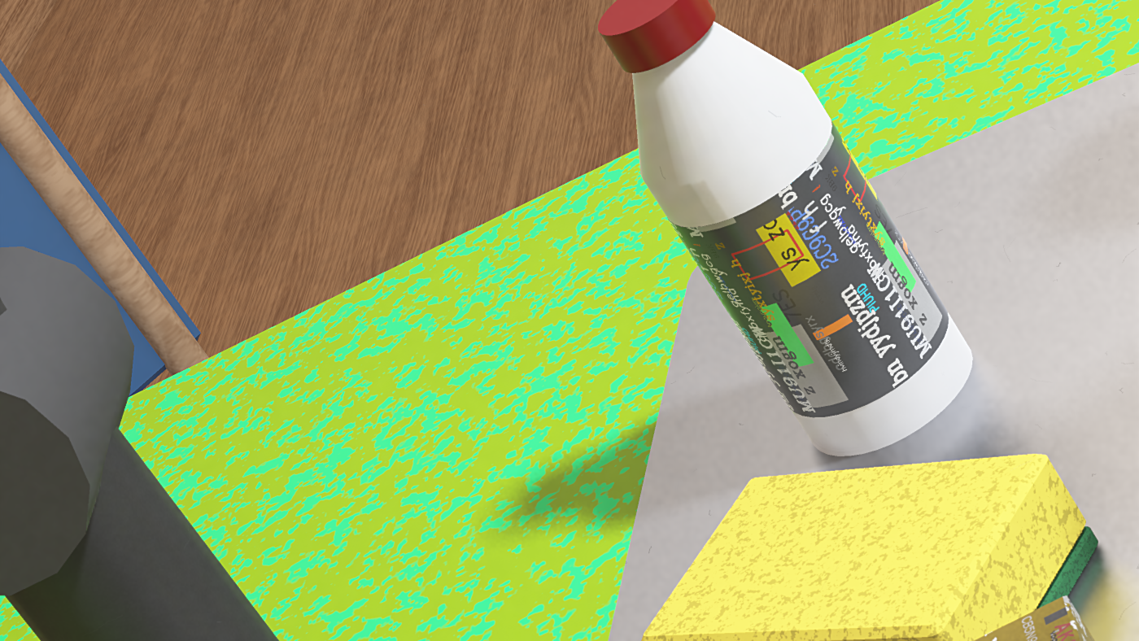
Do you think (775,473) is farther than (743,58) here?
Yes

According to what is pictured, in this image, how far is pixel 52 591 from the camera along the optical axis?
31.95 inches

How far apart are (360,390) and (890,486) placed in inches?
14.00

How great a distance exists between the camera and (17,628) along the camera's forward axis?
1.147m

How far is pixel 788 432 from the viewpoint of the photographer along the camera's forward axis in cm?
95.6

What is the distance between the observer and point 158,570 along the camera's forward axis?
81.9cm

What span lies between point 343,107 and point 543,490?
3.305 m

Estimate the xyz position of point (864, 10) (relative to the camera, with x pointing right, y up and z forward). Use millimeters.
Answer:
(331, 347, 3607)

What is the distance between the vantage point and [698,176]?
2.890ft

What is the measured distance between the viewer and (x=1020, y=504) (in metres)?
0.799

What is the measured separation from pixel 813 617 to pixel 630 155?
0.412m

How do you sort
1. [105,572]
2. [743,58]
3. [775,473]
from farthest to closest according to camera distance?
[775,473] > [743,58] > [105,572]

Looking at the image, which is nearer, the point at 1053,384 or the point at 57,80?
the point at 1053,384

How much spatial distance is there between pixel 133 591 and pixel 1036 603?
0.227 metres

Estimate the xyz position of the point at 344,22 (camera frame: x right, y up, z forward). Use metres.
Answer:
(-0.320, 0.424, 4.581)

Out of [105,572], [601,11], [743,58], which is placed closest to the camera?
[105,572]

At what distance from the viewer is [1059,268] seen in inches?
37.32

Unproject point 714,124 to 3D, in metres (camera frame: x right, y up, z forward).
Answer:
(0.040, 0.054, 0.877)

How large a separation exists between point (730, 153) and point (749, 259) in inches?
1.29

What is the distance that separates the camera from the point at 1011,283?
0.956 meters

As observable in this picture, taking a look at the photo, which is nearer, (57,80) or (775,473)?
(775,473)

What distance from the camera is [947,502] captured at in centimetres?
81.4

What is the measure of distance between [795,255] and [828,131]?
0.119 ft
